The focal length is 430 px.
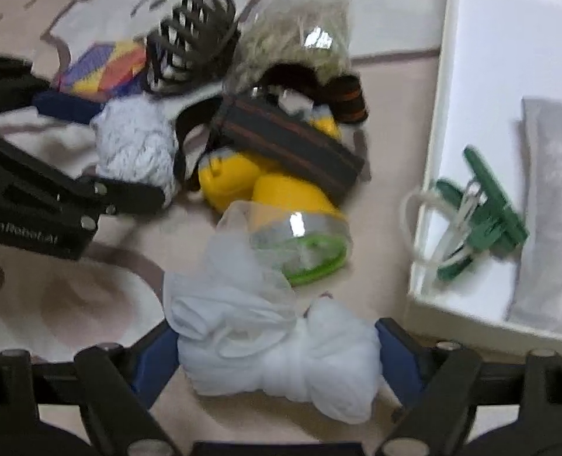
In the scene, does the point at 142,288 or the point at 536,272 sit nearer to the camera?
the point at 536,272

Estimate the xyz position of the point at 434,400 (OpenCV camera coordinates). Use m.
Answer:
(0.027, 0.031, 0.071)

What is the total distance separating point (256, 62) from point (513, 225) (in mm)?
187

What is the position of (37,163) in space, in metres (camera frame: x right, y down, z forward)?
(-0.102, -0.027, 0.161)

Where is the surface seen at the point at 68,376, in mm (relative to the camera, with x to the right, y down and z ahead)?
(-46, 32, 83)

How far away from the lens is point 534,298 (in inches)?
6.75

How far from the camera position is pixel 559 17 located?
267mm

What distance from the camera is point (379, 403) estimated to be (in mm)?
178

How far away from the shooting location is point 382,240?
21.7cm

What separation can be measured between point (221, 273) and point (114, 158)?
125 mm

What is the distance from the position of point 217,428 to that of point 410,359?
0.392ft

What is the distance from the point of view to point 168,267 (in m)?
0.228

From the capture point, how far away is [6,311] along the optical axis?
23.0 centimetres

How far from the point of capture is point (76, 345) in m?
0.212

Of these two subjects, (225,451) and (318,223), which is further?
(318,223)

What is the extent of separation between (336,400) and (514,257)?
128 mm

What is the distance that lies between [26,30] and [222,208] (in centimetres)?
38.1

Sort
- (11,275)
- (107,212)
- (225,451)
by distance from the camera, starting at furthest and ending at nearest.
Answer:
(11,275) → (107,212) → (225,451)

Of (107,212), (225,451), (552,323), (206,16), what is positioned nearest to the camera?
(225,451)

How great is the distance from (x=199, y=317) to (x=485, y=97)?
8.76 inches

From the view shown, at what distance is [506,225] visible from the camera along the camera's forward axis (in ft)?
0.602

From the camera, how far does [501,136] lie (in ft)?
0.748

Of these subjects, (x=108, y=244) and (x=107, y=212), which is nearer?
(x=107, y=212)
